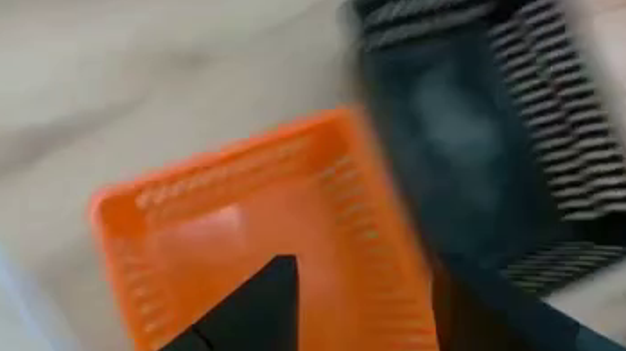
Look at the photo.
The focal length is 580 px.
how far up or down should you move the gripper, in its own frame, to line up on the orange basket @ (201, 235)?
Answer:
down 0.078 metres
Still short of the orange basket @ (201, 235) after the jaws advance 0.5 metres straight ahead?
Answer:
no
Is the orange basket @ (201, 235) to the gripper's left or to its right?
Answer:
left
